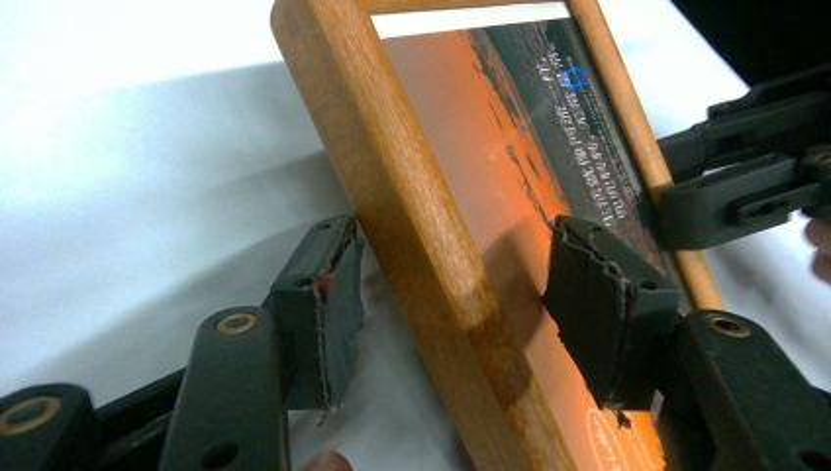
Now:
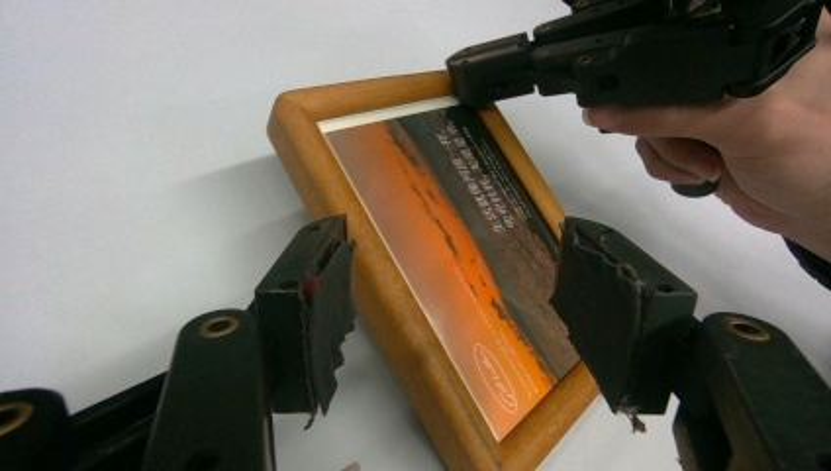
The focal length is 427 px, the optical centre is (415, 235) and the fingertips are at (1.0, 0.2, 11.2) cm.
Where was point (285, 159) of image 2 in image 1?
[304, 78]
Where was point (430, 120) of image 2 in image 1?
[528, 39]
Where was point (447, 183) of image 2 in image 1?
[551, 146]
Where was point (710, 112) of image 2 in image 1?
out of view
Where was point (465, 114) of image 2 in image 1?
[570, 35]
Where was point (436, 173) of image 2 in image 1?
[537, 129]
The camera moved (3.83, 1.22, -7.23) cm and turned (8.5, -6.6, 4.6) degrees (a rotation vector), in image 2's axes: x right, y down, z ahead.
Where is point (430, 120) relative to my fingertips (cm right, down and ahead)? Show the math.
In image 1: (528, 39)
Lens distortion: small
Without the rotation = (528, 39) rotated by (-8.5, 6.6, -4.6) degrees = (561, 96)
Disparity in x = 561 − 430 = 131 px
Pixels from centre = 561 − 415 = 146 px
Depth = (focal length × move right − pixels from centre × move ahead) / disparity = (427 × 3.83 − 146 × (-7.23)) / 131 = (1635.41 − (-1055.58)) / 131 = 2690.99 / 131 = 20.5 cm
Right of the camera = (x − centre x) × depth / focal length = (430 − 415) × 20.5 / 427 = 0.7 cm
Down from the camera = (y − centre y) × depth / focal length = (120 − 235) × 20.5 / 427 = -5.5 cm
Offset = (right, down, depth) − fingertips = (0.7, -5.5, 20.5) − (1.0, 0.2, 11.2) = (-0.3, -5.7, 9.3) cm
Between the fingers? no
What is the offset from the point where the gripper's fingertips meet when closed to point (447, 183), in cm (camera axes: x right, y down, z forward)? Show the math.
In image 1: (551, 146)
Lens distortion: small
Without the rotation = (551, 146) rotated by (-8.5, 6.6, -4.6) degrees = (598, 195)
Disparity in x = 598 − 447 = 151 px
Pixels from centre = 598 − 415 = 183 px
Depth = (focal length × move right − pixels from centre × move ahead) / disparity = (427 × 3.83 − 183 × (-7.23)) / 151 = (1635.41 − (-1323.09)) / 151 = 2958.5 / 151 = 19.6 cm
Right of the camera = (x − centre x) × depth / focal length = (447 − 415) × 19.6 / 427 = 1.5 cm
Down from the camera = (y − centre y) × depth / focal length = (183 − 235) × 19.6 / 427 = -2.4 cm
Offset = (right, down, depth) − fingertips = (1.5, -2.4, 19.6) − (1.0, 0.2, 11.2) = (0.5, -2.6, 8.4) cm
Between the fingers? no
